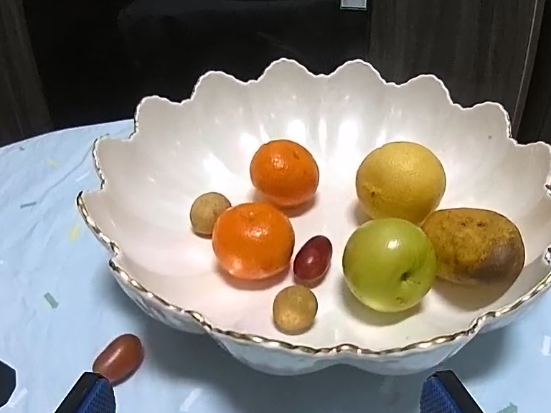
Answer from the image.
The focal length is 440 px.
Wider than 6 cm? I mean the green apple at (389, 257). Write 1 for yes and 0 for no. 0
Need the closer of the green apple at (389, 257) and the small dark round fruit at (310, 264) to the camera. The green apple, it seems.
